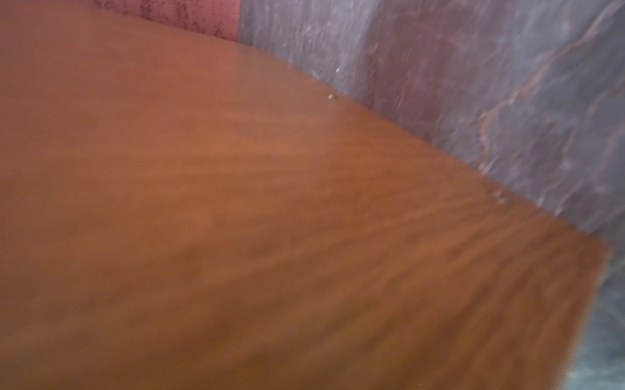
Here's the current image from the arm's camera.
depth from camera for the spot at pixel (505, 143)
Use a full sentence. Along the camera's viewing axis, the spot at pixel (505, 143) is 8.9 centimetres out.
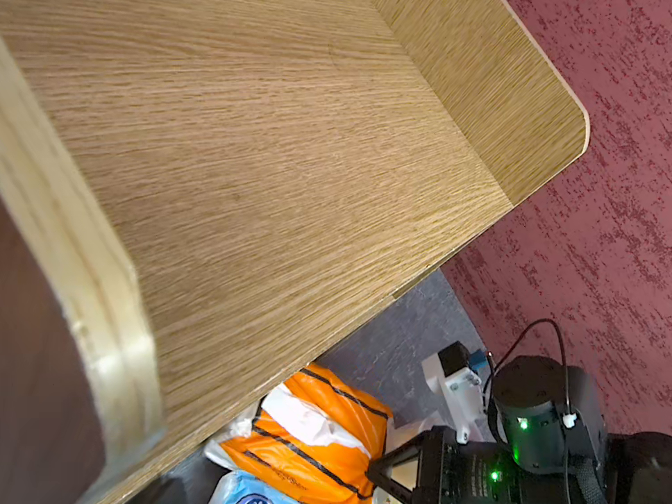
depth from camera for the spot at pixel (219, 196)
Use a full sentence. Along the camera's viewing axis, the spot at pixel (219, 196) is 19.8 centimetres out.
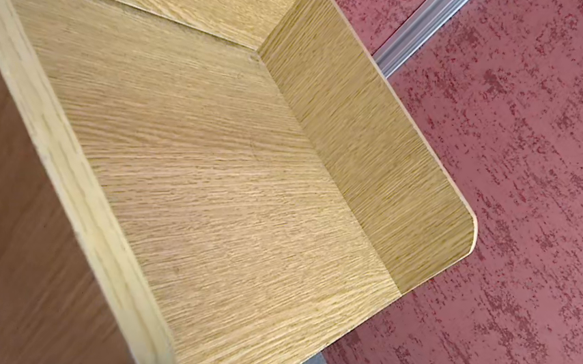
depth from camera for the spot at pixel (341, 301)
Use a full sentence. Along the camera's viewing axis, the spot at pixel (341, 301) is 29.8 centimetres out.
